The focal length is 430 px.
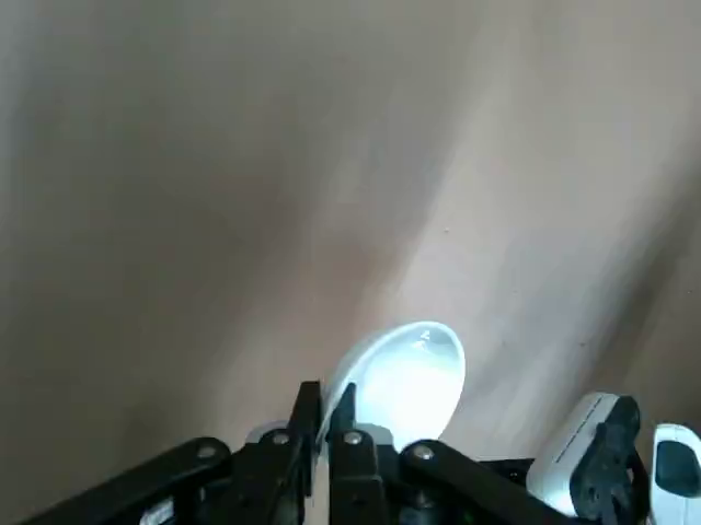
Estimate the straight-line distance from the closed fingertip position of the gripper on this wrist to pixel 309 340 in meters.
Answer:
0.187

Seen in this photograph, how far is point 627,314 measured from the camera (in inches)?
21.82

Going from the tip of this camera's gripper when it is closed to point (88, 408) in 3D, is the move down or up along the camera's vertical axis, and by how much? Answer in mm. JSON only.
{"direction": "down", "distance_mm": 43}

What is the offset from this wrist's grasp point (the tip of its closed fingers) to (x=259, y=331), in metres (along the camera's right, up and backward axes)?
(-0.061, 0.003, -0.162)

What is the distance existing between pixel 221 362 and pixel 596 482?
26.5cm

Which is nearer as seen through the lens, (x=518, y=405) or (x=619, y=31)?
(x=619, y=31)

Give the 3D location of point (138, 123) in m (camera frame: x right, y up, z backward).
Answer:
(-0.120, 0.082, -0.236)

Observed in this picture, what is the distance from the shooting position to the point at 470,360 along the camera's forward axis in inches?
17.40

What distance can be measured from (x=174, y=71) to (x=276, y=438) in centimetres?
21.4

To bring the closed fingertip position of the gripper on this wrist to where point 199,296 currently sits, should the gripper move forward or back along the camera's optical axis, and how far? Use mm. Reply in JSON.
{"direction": "forward", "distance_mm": 131}

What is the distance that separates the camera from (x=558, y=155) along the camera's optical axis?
0.393 metres

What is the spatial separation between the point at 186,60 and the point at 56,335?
18.1 cm

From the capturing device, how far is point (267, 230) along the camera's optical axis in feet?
0.958

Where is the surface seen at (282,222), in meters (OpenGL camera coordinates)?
(-0.049, 0.032, -0.295)

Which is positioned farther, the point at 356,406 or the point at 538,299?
the point at 538,299

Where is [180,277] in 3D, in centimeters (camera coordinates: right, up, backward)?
(-11.2, -0.6, -27.7)

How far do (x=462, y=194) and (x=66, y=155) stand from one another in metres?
0.280

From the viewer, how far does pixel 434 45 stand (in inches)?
11.76

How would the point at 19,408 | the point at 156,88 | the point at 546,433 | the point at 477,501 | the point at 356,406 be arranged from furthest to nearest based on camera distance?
1. the point at 546,433
2. the point at 19,408
3. the point at 156,88
4. the point at 356,406
5. the point at 477,501

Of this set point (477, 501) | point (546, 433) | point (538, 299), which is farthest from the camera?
point (546, 433)

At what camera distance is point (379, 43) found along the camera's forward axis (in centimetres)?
28.1

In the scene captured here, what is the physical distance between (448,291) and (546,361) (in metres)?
0.206

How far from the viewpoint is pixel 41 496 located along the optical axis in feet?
0.945

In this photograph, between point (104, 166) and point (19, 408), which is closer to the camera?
point (104, 166)

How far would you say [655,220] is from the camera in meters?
0.506

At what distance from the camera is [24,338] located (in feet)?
0.817

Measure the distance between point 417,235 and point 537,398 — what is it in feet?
1.032
